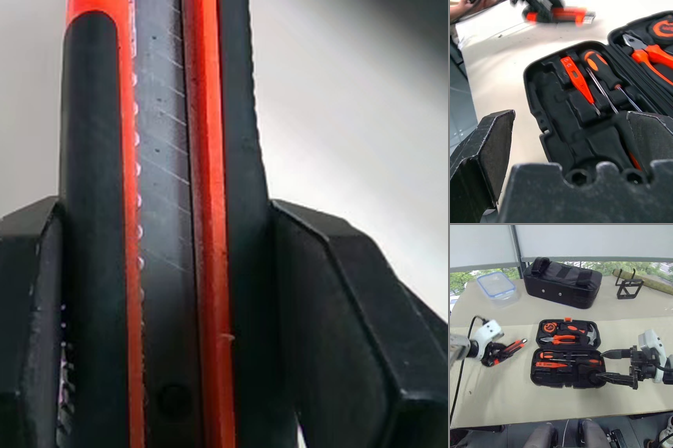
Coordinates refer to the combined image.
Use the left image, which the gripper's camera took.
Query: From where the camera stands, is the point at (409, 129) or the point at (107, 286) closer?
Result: the point at (107, 286)
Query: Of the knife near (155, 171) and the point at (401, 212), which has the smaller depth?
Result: the knife near (155, 171)
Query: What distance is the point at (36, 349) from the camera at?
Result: 0.065 m
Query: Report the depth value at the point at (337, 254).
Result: 0.077 m
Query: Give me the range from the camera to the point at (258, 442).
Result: 0.087 m
